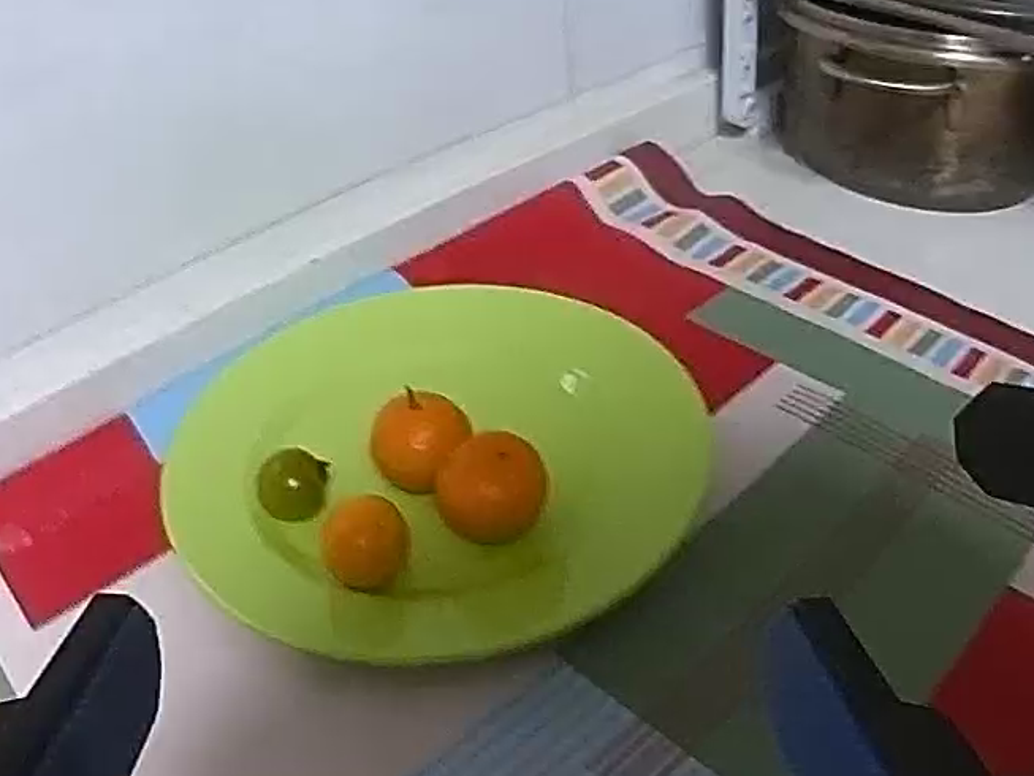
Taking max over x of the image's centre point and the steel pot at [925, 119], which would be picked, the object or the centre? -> The object
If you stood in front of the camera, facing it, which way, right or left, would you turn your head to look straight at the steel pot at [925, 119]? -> Left
